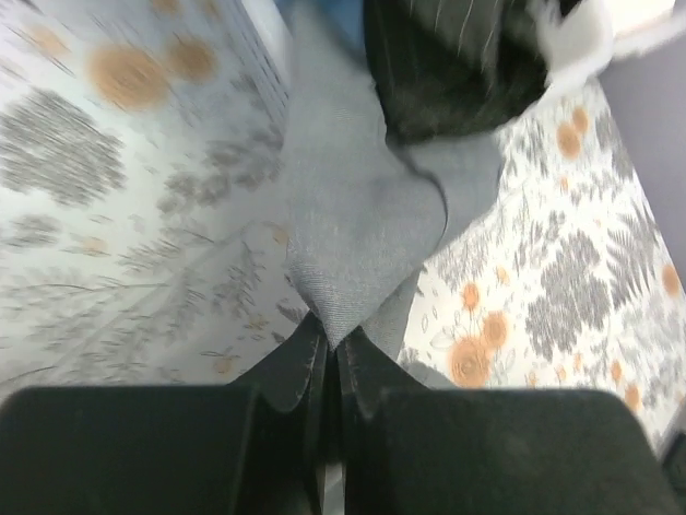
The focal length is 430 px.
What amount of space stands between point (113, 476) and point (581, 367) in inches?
18.68

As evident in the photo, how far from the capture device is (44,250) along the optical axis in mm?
213

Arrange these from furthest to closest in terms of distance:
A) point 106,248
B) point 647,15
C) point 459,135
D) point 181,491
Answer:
1. point 647,15
2. point 106,248
3. point 459,135
4. point 181,491

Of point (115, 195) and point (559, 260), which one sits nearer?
point (115, 195)

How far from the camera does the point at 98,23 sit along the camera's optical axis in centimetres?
24.1

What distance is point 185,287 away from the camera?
9.63 inches

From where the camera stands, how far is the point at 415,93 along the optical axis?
18.0cm

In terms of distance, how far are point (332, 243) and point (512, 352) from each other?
0.970 ft

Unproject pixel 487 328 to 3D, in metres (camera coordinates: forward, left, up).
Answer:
(0.363, -0.122, -0.060)

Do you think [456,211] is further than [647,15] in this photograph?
No

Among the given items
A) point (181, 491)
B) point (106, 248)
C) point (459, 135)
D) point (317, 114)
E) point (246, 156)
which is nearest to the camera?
point (181, 491)

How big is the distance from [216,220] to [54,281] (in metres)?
0.091

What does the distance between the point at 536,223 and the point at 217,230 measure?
30.7cm

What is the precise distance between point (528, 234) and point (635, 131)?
0.281 meters

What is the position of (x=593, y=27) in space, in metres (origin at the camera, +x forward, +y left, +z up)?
(0.306, -0.179, 0.164)

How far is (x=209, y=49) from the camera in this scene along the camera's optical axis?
272 mm

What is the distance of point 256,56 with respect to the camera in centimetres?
23.8

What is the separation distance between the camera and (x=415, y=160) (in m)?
0.182

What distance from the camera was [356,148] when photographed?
16.7cm

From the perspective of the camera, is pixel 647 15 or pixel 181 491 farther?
pixel 647 15

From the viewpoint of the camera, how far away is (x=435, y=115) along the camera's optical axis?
184mm

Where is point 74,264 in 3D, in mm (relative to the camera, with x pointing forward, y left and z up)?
(219, 139, -3)

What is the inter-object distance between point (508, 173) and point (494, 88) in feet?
0.785
